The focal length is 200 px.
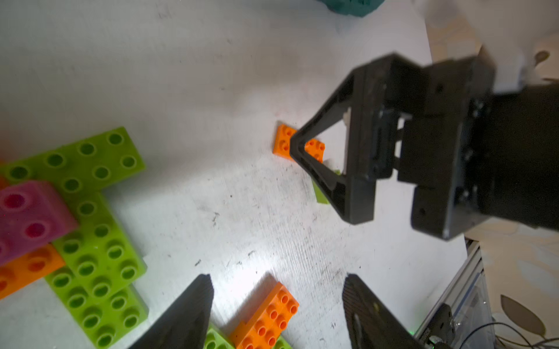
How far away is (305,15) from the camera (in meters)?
0.242

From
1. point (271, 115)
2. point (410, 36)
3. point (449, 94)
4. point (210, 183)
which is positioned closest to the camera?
point (449, 94)

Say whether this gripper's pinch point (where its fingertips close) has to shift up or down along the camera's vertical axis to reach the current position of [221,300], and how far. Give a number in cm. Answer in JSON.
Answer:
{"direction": "down", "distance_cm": 6.1}

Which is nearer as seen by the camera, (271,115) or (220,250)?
(220,250)

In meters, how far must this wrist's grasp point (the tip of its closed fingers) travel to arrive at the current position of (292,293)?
0.149

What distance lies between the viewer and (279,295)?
0.193 metres

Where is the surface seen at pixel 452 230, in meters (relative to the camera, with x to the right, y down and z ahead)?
(0.081, 0.025, 0.091)

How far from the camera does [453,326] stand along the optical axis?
15.16 inches

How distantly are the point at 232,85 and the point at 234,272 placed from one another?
6.82 inches

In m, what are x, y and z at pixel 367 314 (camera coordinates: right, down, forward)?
(0.032, 0.048, 0.070)

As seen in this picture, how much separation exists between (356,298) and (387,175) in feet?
0.198

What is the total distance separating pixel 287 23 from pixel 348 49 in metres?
0.104

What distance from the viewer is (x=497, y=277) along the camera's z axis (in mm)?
488

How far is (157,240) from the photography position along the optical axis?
0.526 feet

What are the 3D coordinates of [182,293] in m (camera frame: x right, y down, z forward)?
(-0.038, 0.045, 0.078)

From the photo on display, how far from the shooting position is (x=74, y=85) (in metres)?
0.139

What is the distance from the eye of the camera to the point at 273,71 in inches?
8.57

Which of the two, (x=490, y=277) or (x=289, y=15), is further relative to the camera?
(x=490, y=277)

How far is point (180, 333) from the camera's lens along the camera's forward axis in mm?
66

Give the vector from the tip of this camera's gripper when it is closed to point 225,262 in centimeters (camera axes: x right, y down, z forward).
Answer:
(-5.0, 2.9, 9.1)

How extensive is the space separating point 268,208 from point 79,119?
0.166 metres

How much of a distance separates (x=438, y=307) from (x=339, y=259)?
300 mm

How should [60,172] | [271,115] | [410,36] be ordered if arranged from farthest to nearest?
[410,36]
[271,115]
[60,172]

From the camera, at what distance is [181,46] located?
0.173m

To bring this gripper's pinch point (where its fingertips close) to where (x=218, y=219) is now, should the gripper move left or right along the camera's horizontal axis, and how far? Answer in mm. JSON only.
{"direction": "left", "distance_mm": 57}

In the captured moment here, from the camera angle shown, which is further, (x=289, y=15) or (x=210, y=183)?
(x=289, y=15)

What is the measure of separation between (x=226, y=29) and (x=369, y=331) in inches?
9.45
